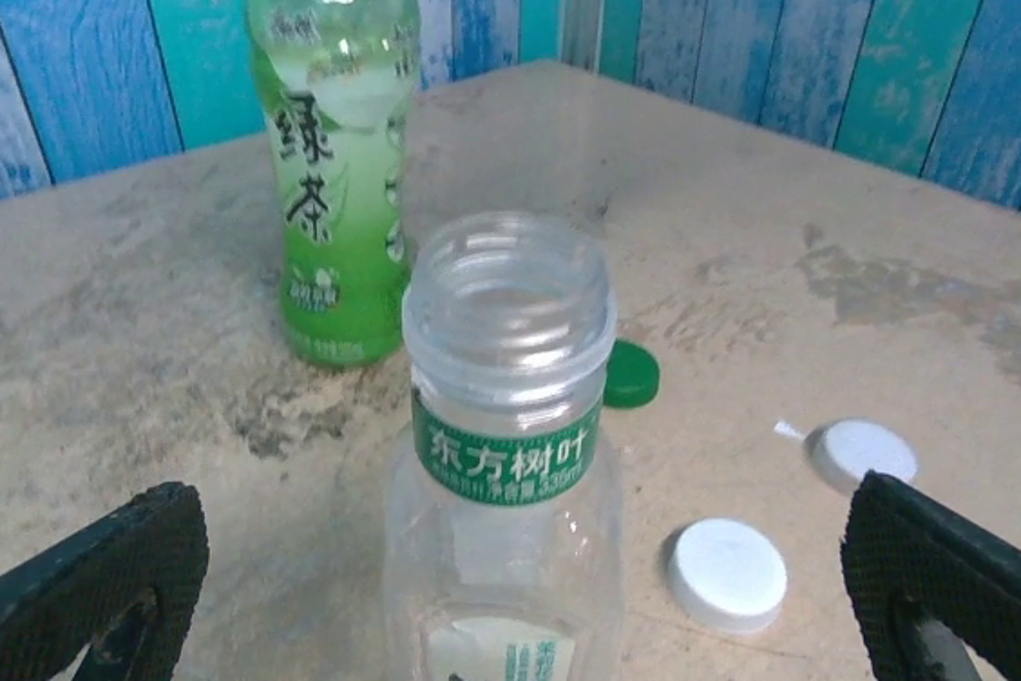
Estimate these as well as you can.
**Question:** In a horizontally flipped copy of this photo, is the white cap at 726,571 to the left or right of the bottle at 332,8?
A. right
B. left
**Answer:** B.

**Question:** If the arm must grab whichever item is horizontally nearer the left edge of the image, which does it take, the white cap at 726,571 or the bottle at 332,8?
A. the white cap
B. the bottle
**Answer:** B.

